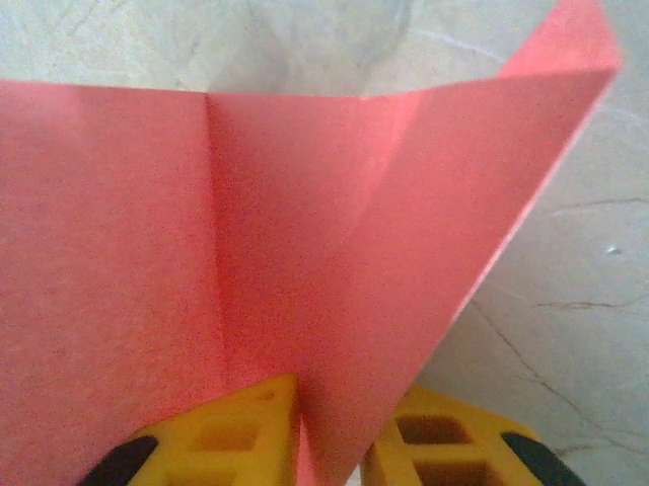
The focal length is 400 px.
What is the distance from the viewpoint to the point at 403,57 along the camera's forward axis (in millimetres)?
67

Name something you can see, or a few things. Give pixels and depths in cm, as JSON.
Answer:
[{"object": "pink paper", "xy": [303, 254], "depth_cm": 8.6}]

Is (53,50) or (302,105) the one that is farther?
(53,50)

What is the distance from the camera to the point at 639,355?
0.208ft

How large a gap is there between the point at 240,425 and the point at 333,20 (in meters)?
0.07

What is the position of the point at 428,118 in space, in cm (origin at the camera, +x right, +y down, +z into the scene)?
(1.8, -2.1, 6.5)

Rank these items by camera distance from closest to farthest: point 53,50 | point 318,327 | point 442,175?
1. point 442,175
2. point 318,327
3. point 53,50

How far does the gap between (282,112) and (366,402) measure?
5.8 centimetres

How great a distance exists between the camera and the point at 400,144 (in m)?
0.07

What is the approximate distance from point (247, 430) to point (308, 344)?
0.88 inches

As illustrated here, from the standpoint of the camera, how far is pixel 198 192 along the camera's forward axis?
0.09 m

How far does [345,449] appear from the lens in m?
0.07

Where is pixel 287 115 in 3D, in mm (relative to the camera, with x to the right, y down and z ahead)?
(-7, -26, 81)

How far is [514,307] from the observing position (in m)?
0.07

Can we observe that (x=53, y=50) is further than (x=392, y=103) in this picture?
Yes

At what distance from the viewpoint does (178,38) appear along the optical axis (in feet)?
0.29

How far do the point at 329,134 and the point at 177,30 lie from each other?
4.5 centimetres

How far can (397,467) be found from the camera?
0.06 metres
